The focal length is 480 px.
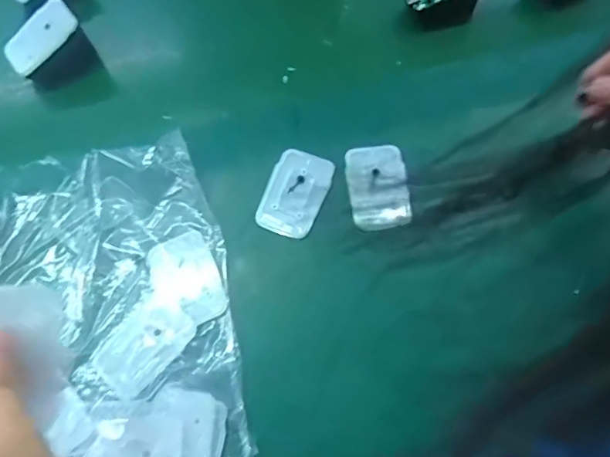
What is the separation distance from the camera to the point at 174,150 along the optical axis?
37.3 centimetres

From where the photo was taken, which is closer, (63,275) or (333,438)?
(333,438)

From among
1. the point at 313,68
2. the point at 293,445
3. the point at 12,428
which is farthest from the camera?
the point at 313,68

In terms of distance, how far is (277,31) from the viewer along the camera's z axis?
2.729 feet

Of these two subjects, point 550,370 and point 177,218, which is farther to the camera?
point 177,218

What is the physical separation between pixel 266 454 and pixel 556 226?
0.268 metres

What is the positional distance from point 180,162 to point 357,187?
0.456 ft

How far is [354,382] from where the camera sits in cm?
33.4

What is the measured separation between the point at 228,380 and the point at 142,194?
0.155 m

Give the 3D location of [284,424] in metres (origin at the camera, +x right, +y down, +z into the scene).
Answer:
(-0.014, 0.130, 0.319)

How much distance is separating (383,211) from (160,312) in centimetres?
18.0

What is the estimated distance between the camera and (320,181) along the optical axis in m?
0.377

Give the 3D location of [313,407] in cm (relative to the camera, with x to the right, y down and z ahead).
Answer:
(0.6, 12.2, 32.6)

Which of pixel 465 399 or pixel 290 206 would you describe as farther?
pixel 290 206

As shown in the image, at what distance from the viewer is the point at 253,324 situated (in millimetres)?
346

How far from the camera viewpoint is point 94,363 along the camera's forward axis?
0.331m

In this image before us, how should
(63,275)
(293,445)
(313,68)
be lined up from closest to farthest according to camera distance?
(293,445) → (63,275) → (313,68)

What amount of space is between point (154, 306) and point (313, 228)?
0.130m

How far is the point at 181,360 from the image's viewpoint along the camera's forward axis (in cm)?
32.2

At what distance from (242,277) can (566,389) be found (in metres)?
0.230

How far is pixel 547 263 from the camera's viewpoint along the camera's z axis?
0.356 meters

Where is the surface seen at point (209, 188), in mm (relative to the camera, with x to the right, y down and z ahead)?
(-74, -31, 376)

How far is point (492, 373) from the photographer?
325 mm
